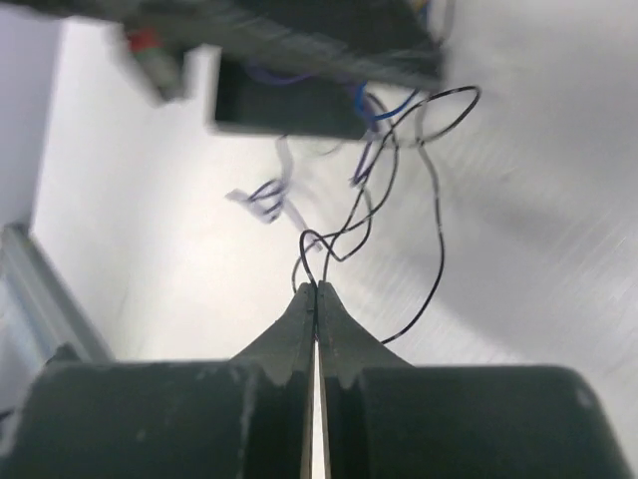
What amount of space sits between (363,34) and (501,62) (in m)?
0.084

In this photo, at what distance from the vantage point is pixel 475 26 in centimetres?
16.4

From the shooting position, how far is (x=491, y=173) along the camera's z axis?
164mm

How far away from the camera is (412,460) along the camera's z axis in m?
0.029

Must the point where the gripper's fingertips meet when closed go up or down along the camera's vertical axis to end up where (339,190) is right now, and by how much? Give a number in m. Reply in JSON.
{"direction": "up", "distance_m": 0.047}

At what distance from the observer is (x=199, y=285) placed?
0.930 ft

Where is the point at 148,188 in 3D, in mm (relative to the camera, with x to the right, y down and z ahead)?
(-140, -46, 315)

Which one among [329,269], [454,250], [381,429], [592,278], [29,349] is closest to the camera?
[381,429]

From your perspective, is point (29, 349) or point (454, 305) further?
point (29, 349)

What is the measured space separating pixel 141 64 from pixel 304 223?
0.121 meters

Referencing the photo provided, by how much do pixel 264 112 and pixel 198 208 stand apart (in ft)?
0.408

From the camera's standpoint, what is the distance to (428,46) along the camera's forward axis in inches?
4.54

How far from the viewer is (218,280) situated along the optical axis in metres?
0.270

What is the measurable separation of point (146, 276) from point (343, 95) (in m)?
0.234

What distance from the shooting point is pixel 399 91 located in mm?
185

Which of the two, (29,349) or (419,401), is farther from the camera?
(29,349)

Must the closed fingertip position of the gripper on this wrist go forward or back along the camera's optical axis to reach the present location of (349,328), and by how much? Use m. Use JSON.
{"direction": "back", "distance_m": 0.052}

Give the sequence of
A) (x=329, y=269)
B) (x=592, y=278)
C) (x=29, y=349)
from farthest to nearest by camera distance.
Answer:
1. (x=29, y=349)
2. (x=329, y=269)
3. (x=592, y=278)

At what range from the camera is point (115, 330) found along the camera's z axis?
1.198 feet

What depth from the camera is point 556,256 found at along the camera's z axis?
15.2cm

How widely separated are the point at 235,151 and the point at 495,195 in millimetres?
162

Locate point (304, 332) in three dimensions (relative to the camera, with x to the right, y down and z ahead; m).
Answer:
(-0.004, 0.022, 0.096)

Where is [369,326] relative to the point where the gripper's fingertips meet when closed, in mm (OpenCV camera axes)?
(27, 25, 53)

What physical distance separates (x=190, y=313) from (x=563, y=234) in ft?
0.805

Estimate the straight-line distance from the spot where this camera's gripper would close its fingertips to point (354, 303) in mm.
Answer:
63

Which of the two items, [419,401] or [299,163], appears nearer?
[419,401]

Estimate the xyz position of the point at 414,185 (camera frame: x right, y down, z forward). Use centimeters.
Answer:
(4.5, -2.8, 18.4)
